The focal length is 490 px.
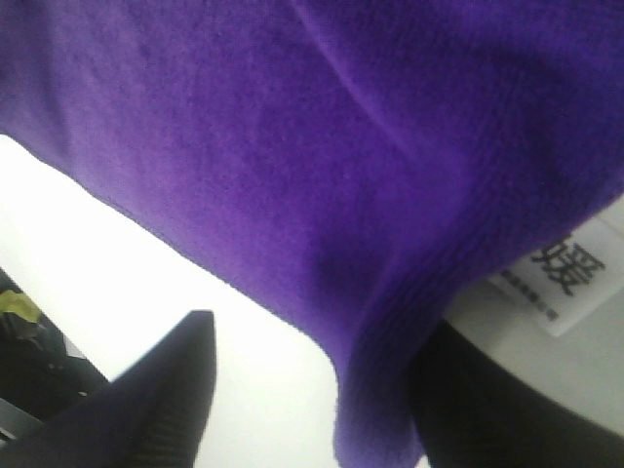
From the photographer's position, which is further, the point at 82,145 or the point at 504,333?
the point at 82,145

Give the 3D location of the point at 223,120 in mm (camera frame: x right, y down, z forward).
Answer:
(-26, -28, 142)

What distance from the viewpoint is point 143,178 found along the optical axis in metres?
0.180

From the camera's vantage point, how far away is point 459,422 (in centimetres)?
8.8

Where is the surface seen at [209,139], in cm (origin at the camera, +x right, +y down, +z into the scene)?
(-3.1, -2.4, 14.9)

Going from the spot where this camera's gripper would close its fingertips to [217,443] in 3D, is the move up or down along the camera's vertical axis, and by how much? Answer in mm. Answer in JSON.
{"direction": "down", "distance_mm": 71}

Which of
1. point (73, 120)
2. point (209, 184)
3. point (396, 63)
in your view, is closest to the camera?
point (396, 63)

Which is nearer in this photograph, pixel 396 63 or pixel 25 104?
pixel 396 63

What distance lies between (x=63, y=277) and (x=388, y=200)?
222mm

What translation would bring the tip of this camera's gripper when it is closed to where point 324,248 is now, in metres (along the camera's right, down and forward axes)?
(0.003, -0.023, 0.012)

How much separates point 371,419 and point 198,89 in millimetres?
102

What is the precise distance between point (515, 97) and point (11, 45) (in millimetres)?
208

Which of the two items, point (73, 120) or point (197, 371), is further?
point (73, 120)

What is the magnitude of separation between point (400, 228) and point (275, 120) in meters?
0.044

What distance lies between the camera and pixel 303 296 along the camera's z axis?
0.143 m

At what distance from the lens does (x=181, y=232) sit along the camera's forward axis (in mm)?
175

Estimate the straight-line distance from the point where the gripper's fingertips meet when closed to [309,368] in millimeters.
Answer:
41

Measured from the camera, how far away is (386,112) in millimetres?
105

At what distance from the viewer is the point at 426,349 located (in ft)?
0.343

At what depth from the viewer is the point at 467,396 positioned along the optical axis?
0.275 feet

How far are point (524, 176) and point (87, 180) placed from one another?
0.586 ft

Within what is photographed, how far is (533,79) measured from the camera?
8.8 centimetres

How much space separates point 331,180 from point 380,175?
14mm

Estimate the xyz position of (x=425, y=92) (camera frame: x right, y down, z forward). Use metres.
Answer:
(0.023, -0.025, 0.099)

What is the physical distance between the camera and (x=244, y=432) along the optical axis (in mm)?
203

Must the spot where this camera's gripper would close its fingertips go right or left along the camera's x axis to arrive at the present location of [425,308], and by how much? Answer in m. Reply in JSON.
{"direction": "right", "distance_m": 0.025}

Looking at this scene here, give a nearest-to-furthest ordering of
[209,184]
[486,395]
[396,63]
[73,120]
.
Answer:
[486,395]
[396,63]
[209,184]
[73,120]
